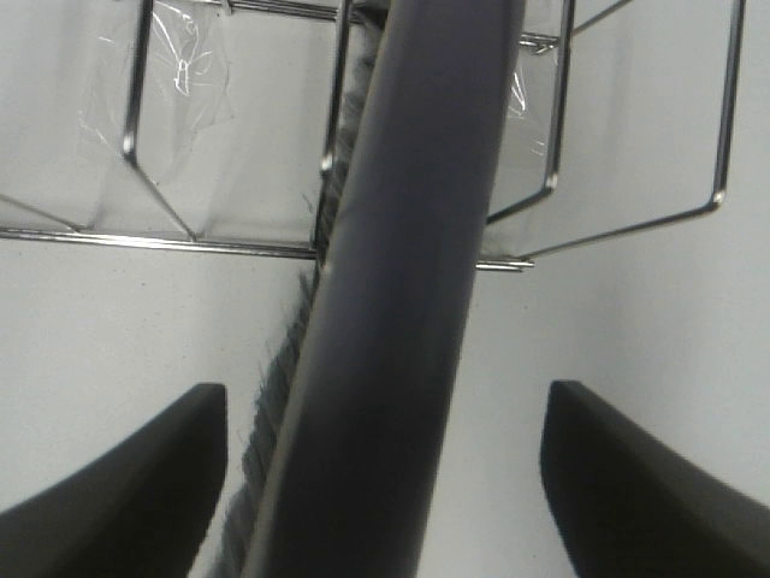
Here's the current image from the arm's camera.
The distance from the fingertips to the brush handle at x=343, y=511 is 21 millimeters.
